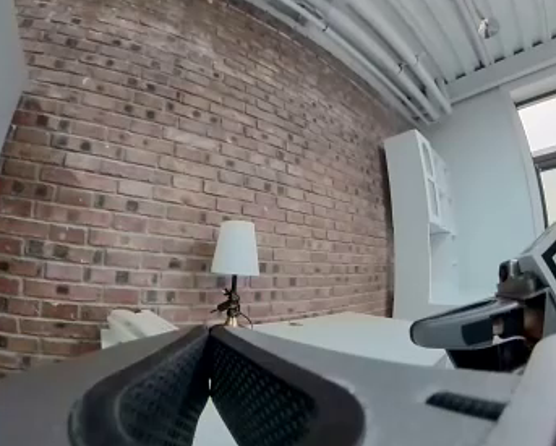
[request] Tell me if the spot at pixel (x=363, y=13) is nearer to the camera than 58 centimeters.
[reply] no
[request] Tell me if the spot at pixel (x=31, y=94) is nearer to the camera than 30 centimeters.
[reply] no
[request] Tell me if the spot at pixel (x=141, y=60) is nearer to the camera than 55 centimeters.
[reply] no
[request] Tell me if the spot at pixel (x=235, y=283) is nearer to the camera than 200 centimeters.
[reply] yes
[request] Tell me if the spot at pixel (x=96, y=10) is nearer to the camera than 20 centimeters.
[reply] no
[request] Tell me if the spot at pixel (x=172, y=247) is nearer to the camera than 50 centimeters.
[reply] no
